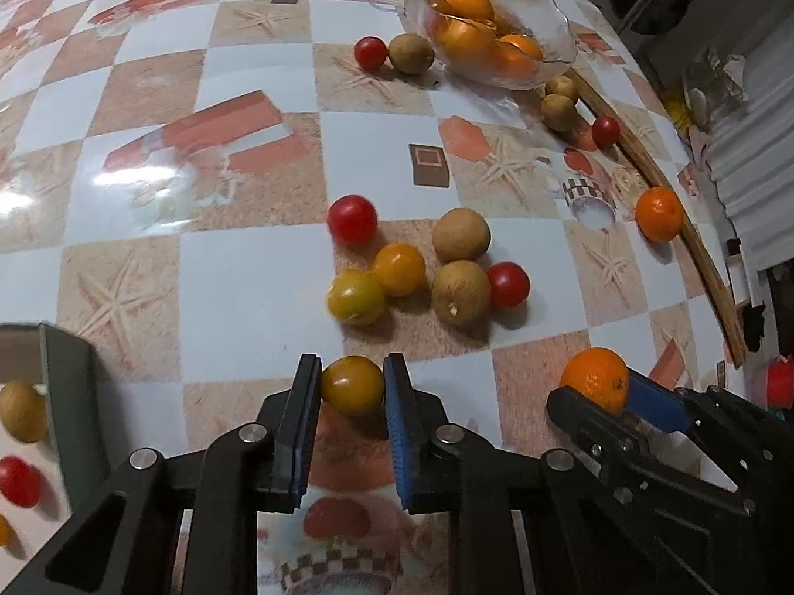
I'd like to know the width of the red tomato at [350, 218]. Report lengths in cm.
2.0 centimeters
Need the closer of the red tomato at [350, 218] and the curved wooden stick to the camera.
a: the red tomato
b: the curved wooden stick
a
